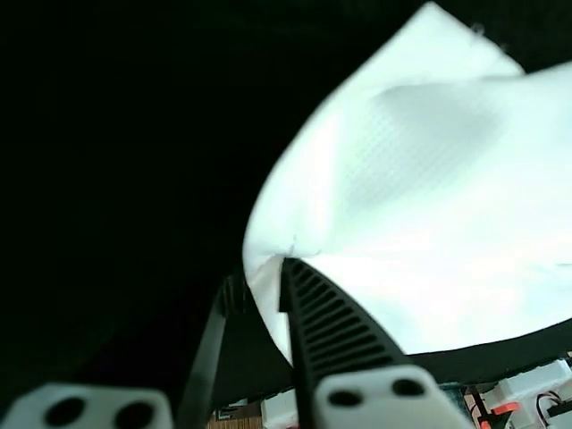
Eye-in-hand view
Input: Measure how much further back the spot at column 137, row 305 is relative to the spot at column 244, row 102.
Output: around 5.8 centimetres
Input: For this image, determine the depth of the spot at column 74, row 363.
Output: around 18.8 centimetres
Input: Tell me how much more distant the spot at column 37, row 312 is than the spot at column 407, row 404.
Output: around 7.8 centimetres
